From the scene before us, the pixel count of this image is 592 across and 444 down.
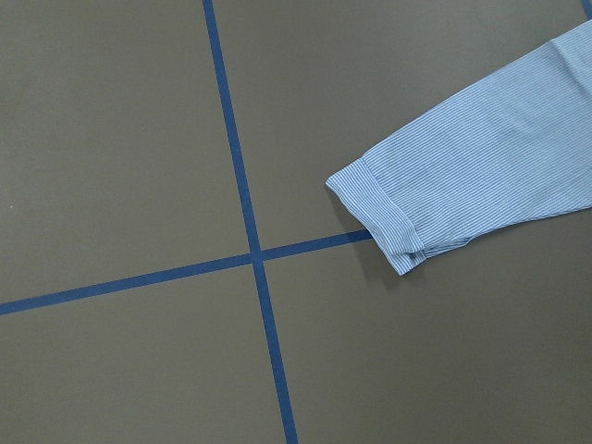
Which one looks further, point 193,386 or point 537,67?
point 537,67

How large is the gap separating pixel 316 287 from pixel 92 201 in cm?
22.7

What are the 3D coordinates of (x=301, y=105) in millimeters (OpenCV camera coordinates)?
(5, -119, 430)

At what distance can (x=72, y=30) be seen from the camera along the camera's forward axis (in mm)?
441

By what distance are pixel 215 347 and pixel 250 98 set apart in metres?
0.241

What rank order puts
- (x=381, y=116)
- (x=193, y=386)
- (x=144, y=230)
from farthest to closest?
(x=381, y=116)
(x=144, y=230)
(x=193, y=386)

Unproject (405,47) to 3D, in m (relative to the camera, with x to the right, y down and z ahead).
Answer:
(0.113, -0.183, 0.445)

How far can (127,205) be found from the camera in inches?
15.98

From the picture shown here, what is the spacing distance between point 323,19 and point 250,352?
34.2 cm

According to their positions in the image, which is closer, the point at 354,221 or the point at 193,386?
the point at 193,386

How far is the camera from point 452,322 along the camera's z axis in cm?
39.2

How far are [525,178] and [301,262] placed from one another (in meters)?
0.234

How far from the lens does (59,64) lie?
0.433 meters

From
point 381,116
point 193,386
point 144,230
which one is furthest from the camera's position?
point 381,116

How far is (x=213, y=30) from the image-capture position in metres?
0.444

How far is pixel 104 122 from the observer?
42.2cm

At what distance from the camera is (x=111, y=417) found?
370mm

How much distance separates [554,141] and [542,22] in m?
0.136

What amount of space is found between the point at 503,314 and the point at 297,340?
190 millimetres

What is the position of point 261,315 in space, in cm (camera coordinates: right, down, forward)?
(-3.2, 8.3, 38.9)

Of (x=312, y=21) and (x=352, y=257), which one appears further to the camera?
(x=312, y=21)

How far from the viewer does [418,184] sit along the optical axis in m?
0.413

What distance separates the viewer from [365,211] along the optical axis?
39.6 cm
